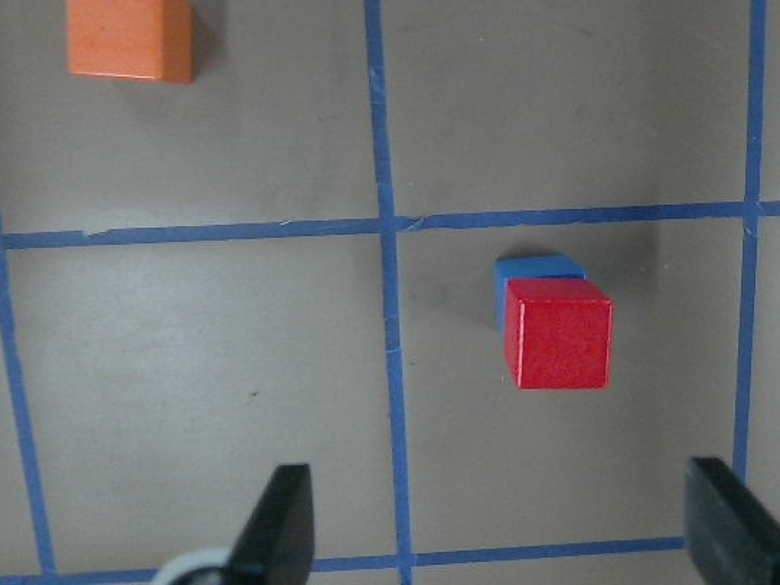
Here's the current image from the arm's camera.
Counting only the direction the gripper points, the red block at [560, 317] is ahead of the jaw tips by 7.2 inches.
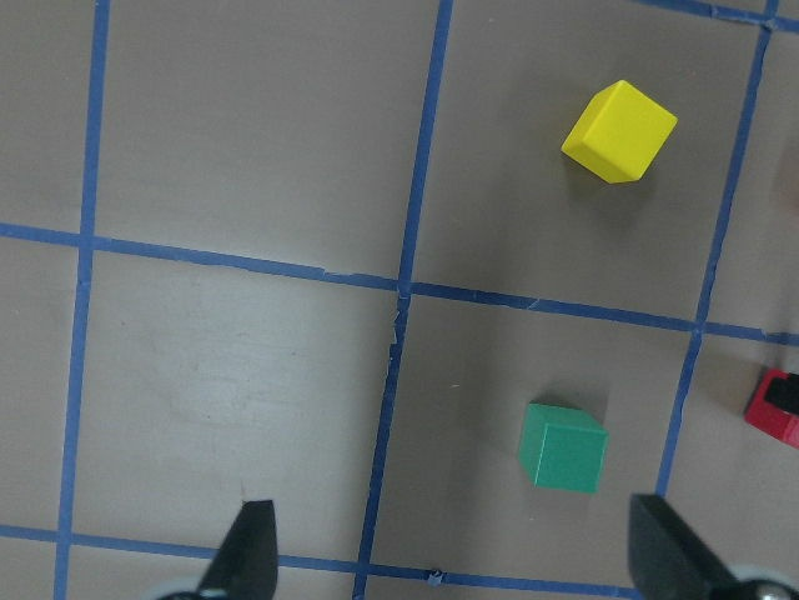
Counting only the direction the gripper points, the red block at [772, 411] is ahead of the jaw tips by 11.5 inches.
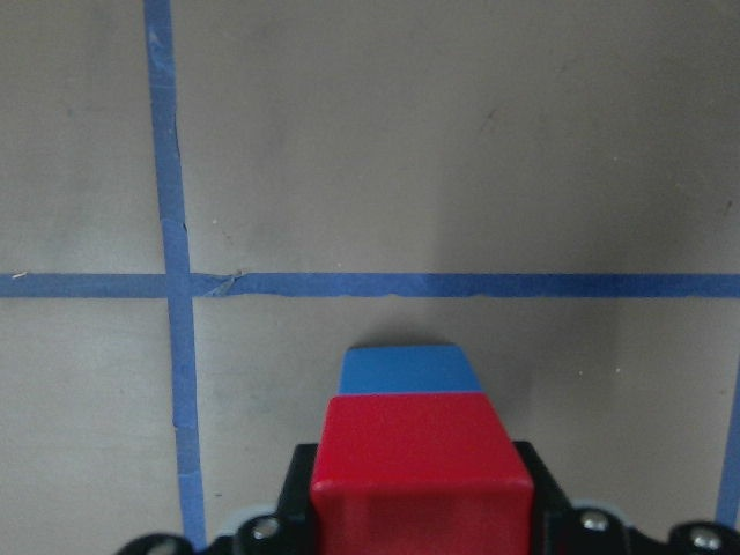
Counting only the direction the gripper points, the blue block at [428, 369] is ahead of the jaw tips by 1.5 inches.
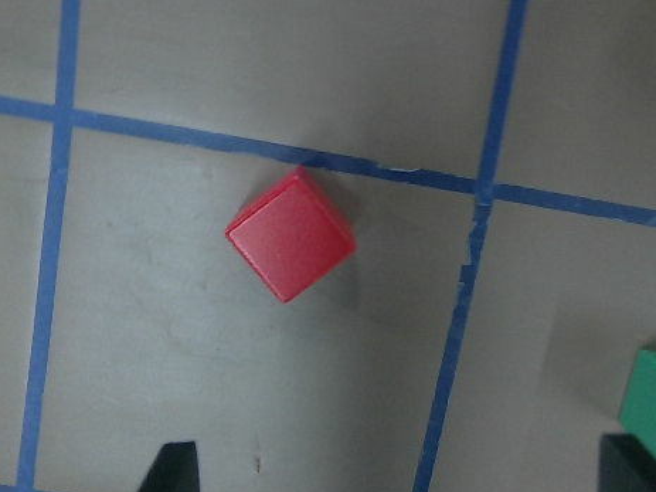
Counting only the direction the gripper points, the red block at [292, 236] is ahead of the jaw tips by 6.9 inches.
